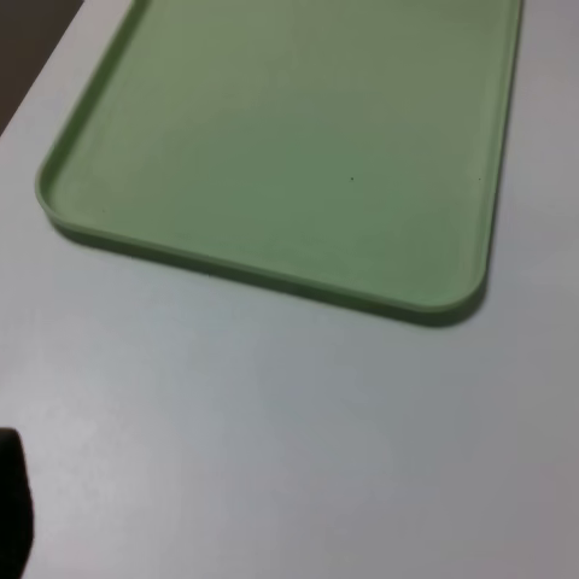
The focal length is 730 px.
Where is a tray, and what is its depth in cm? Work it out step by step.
Position in the image: (286, 134)
Opposite edges: (76, 108), (501, 165)
Size in the image = √((501 − 76)² + (165 − 108)²) = 429 px
Real size ≈ 27.5 cm
Depth = focal length × real size / size in the image = 730 × 27.5 / 429 = 46.8 cm
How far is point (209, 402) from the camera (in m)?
0.38
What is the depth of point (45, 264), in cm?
41.9
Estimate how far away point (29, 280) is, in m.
0.41
